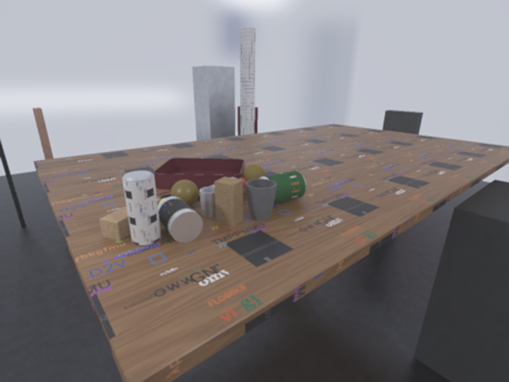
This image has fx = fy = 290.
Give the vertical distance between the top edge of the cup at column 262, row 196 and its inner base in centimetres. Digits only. 7
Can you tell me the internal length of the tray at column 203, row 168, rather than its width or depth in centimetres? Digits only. 25
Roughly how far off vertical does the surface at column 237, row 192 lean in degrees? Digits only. 0
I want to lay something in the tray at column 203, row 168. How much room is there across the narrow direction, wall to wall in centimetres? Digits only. 19
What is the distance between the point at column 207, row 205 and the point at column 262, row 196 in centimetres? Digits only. 13
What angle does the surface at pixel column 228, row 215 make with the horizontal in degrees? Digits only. 90
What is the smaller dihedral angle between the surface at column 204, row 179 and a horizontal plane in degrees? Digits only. 90
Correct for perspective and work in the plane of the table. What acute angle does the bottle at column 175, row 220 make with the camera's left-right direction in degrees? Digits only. 56
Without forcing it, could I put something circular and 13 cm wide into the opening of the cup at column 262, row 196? No.
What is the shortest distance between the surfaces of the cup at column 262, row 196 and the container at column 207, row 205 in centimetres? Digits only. 6
